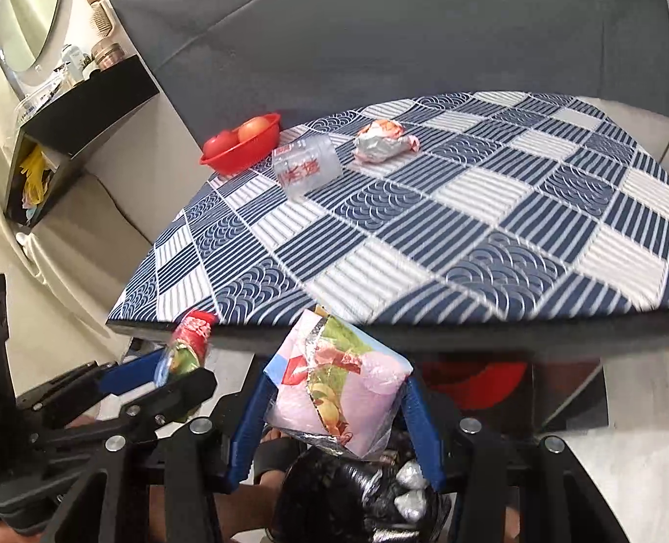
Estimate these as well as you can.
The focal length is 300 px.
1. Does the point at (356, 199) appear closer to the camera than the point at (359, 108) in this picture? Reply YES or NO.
YES.
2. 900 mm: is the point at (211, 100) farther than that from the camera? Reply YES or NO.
NO.
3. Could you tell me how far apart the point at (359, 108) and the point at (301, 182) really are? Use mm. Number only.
348
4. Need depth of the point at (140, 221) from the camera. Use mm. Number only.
1097
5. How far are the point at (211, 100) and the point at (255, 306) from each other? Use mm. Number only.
631
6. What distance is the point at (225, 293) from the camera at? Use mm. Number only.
320
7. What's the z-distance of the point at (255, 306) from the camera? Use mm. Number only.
281
